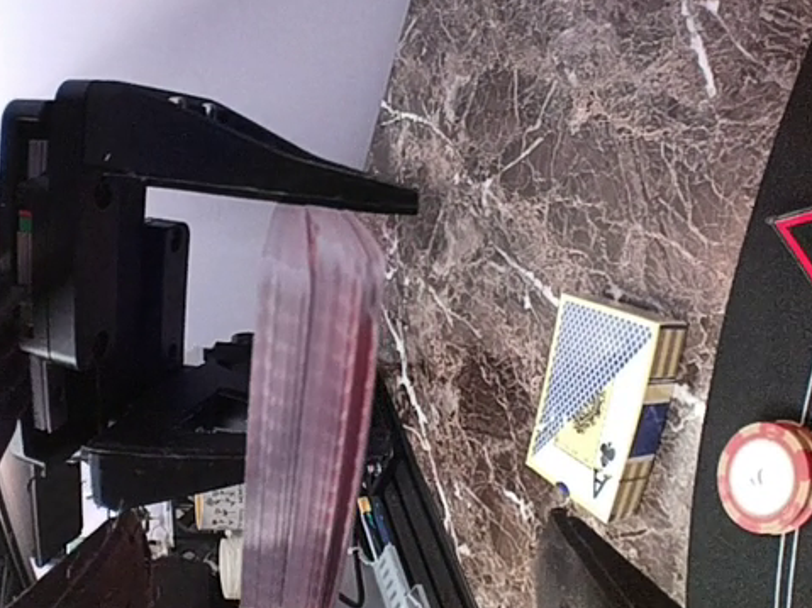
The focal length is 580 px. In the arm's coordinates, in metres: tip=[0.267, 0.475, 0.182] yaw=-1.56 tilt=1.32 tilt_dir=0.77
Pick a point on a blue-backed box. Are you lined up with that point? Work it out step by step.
Blue-backed box: pixel (607, 402)
Spot straight below the gripper: (786, 466)
Gap right in the picture ≈ -0.080 m
Gap up in the picture ≈ 0.034 m
Picture right, in the arm's axes = (cos(yaw), sin(yaw)) = (cos(-1.56), sin(-1.56)) = (0.011, -1.000)
Picture up, in the arm's axes = (-sin(yaw), cos(yaw)) = (1.000, 0.011)
Move = gap right × picture right + gap up × picture up = -0.080 × (0.011, -1.000) + 0.034 × (1.000, 0.011) = (0.033, 0.080) m
New position = tip + move = (0.267, 0.475) + (0.033, 0.080) = (0.300, 0.555) m
Length of the move = √(0.033² + 0.080²) = 0.087 m
Lined up (within 0.02 m)? 0.087 ≥ 0.02, so no
